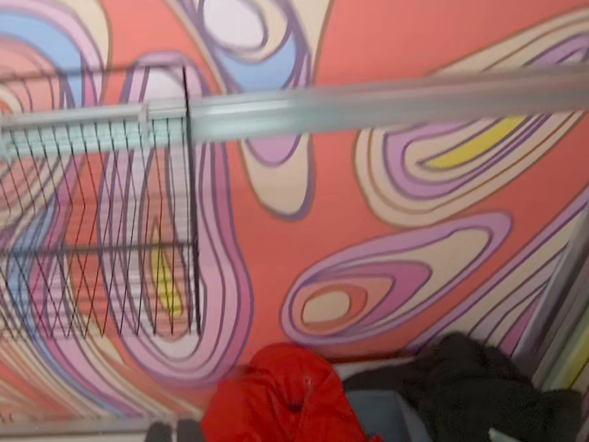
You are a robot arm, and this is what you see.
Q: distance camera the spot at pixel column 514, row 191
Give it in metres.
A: Somewhere near 0.540 m.
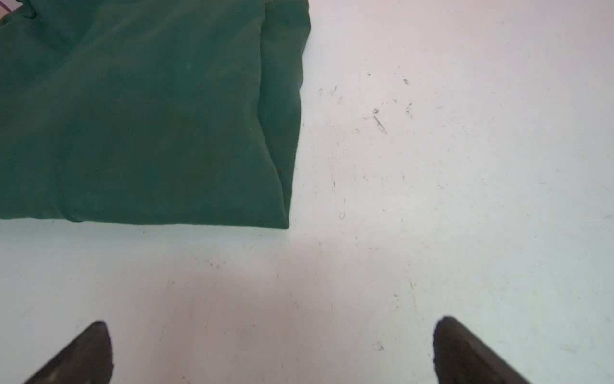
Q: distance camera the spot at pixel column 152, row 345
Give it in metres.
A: Somewhere near 0.154 m.
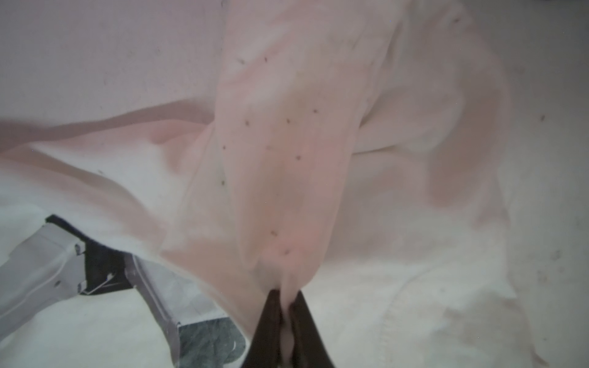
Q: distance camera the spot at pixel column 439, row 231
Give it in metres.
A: Somewhere near 0.118 m.
